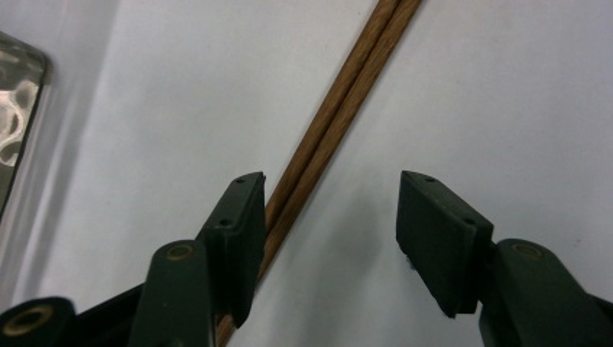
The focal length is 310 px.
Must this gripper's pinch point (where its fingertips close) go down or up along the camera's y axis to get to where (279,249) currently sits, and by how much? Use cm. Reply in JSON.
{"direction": "down", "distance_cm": 2.3}

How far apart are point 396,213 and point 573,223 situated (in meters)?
0.062

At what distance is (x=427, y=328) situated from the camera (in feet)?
0.381

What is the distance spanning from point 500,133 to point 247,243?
0.100 metres

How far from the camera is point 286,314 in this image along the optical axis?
0.405ft

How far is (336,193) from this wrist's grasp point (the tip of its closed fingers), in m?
0.009

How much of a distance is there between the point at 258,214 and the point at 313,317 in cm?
5.8

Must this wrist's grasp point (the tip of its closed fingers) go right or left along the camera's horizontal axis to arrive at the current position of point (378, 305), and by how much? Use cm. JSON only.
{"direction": "right", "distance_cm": 1.8}

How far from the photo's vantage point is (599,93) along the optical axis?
111 millimetres

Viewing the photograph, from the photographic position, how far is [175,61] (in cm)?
13.4

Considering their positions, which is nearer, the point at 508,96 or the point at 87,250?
the point at 508,96

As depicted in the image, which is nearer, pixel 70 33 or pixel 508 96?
pixel 508 96

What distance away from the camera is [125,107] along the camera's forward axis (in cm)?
13.6

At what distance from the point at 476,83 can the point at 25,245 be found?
0.203m

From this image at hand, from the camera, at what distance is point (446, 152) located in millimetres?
118

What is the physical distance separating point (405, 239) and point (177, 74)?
0.369 feet

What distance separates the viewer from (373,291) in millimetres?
119

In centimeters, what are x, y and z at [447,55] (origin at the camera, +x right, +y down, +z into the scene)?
(5.4, -4.5, 11.9)

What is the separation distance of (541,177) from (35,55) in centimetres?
21.0

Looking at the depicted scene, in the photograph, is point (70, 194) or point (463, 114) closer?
point (463, 114)

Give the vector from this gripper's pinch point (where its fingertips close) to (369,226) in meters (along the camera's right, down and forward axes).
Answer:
(0.015, 0.013, 0.007)

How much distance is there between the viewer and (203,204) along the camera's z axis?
130mm

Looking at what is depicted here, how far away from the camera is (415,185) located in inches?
3.41

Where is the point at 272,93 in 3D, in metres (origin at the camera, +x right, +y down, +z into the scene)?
(-0.014, -0.033, 0.128)

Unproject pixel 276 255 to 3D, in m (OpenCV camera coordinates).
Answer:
(-0.012, 0.032, 0.125)
